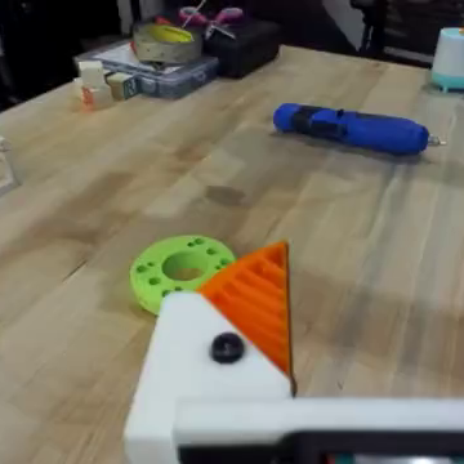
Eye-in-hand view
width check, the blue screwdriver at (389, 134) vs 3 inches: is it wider nope
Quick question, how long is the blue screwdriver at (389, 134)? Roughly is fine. ~9 inches
